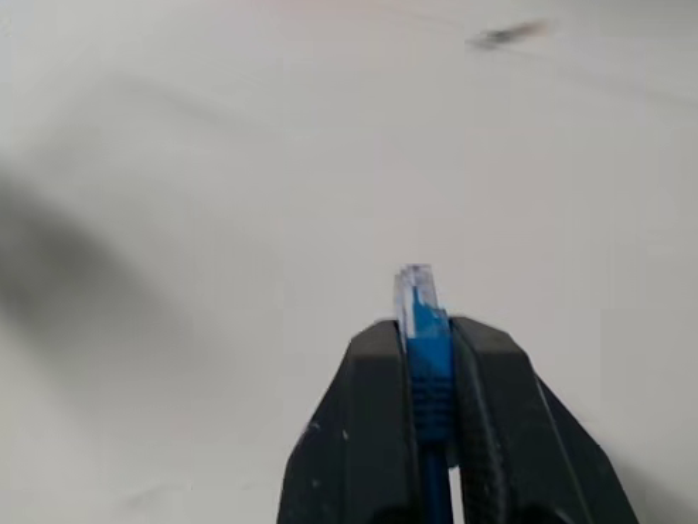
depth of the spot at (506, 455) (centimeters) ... 6
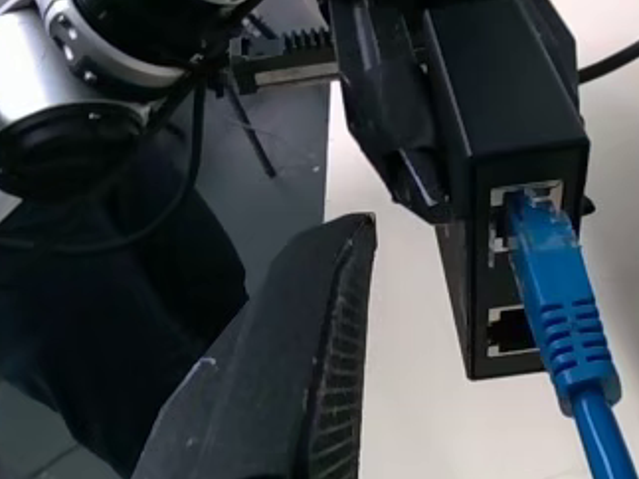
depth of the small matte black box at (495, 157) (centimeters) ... 12
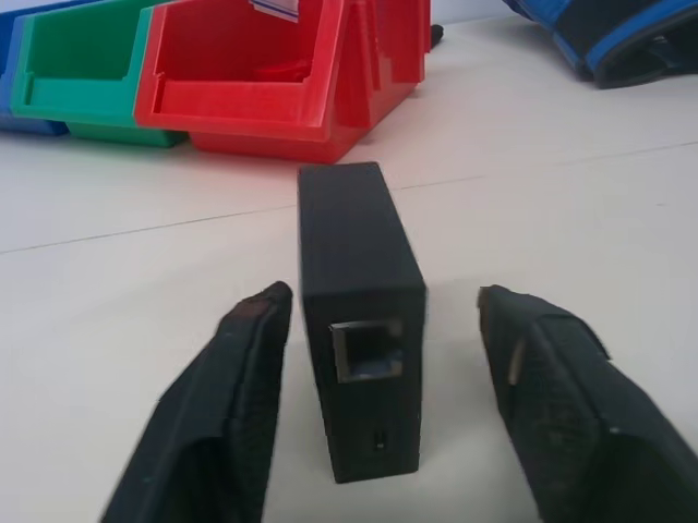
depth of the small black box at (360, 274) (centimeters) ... 7
